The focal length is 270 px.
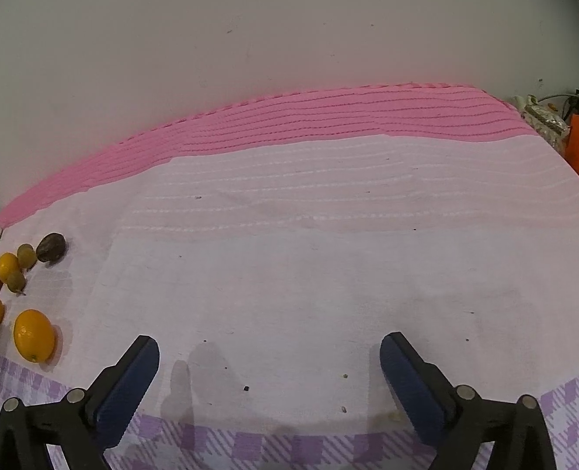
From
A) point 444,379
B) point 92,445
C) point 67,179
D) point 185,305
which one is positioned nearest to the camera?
point 92,445

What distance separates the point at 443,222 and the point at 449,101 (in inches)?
9.60

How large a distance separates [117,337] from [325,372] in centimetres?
12.1

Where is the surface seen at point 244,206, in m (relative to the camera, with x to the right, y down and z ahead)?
(-0.033, -0.021, 0.194)

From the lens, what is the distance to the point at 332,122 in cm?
27.7

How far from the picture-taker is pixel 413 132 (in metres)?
0.24

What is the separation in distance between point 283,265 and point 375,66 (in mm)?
347

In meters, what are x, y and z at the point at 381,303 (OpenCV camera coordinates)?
(0.046, 0.033, 0.125)

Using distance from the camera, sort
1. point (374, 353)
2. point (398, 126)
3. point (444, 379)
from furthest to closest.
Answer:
point (398, 126)
point (374, 353)
point (444, 379)

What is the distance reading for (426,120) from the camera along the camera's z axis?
0.26 meters

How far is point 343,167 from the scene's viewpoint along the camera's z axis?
21.1 cm

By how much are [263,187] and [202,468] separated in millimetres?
188

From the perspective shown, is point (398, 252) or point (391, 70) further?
point (391, 70)

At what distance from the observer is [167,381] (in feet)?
0.36

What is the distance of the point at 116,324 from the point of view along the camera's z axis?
135 millimetres

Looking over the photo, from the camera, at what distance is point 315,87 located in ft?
1.17

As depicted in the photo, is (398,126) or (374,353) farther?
(398,126)

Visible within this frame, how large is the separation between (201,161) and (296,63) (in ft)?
0.69

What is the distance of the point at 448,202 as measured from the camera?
0.550 ft

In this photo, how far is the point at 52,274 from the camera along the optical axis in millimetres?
182

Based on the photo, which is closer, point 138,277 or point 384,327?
point 384,327

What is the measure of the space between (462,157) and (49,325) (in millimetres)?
365

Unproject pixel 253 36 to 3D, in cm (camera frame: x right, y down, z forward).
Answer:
(-4.4, -28.1, 29.9)
